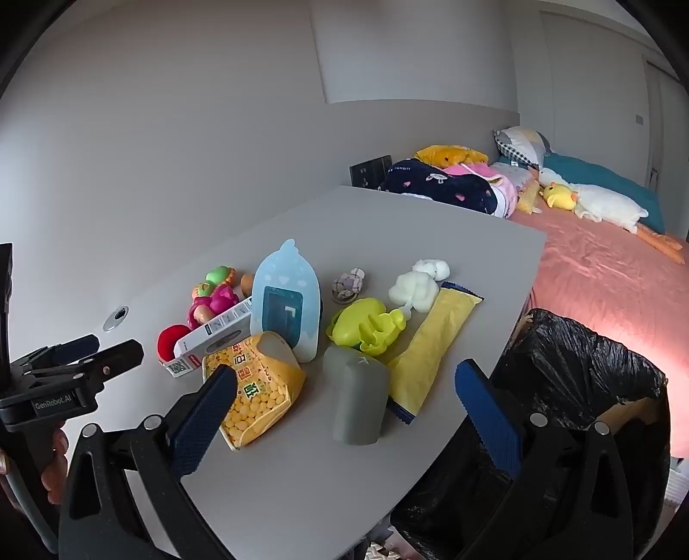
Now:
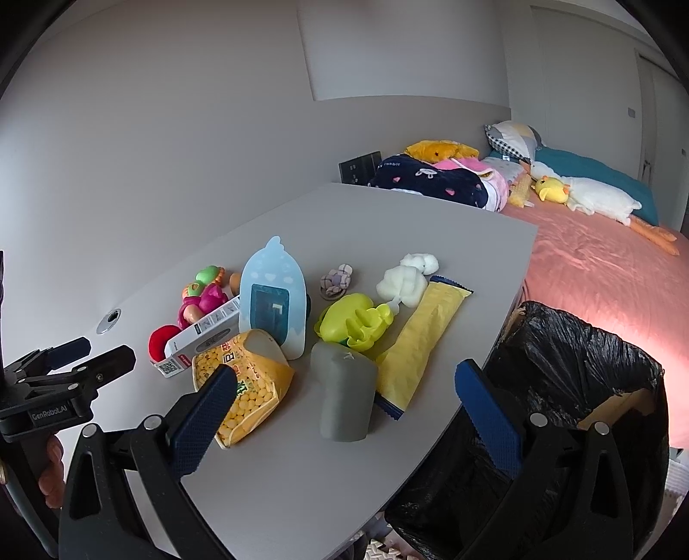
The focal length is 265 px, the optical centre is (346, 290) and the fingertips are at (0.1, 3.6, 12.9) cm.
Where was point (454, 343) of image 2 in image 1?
[464, 348]
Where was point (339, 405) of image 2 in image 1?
[352, 408]
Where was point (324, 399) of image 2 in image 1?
[338, 403]
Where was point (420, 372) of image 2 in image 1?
[432, 378]
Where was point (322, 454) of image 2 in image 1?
[333, 457]
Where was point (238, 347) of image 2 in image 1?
[250, 349]
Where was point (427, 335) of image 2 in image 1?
[439, 341]
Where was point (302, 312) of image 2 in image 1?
[315, 315]
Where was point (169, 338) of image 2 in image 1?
[178, 338]
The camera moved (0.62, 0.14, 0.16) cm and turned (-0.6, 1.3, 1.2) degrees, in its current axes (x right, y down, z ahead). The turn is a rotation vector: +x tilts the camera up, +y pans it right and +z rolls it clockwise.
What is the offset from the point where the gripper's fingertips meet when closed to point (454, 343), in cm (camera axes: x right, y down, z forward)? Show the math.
Same point in image 1: (464, 348)
Lens distortion: small
Without the rotation = (464, 348) rotated by (0.6, -1.3, -1.2) degrees = (458, 342)
Disparity in x = 458 - 454 = 4 px, too small to triangulate
Estimated depth ≈ 21.0 cm
Right of the camera ≈ 9.3 cm
Down from the camera ≈ 4.5 cm
Offset = (right, down, depth) - fingertips = (9.3, 4.5, 21.0) - (0.1, 3.6, 12.9) = (9.2, 0.9, 8.1) cm
Between the fingers? no
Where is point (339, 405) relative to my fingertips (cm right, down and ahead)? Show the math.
Same point in image 1: (352, 408)
Lens distortion: small
Without the rotation = (352, 408) rotated by (0.6, -1.3, -1.2) degrees = (348, 405)
Disparity in x = 348 - 339 = 9 px, too small to triangulate
Estimated depth ≈ 14.7 cm
Right of the camera ≈ -0.4 cm
Down from the camera ≈ 6.8 cm
Offset = (right, down, depth) - fingertips = (-0.4, 6.8, 14.7) - (0.1, 3.6, 12.9) = (-0.5, 3.2, 1.8) cm
Between the fingers? no
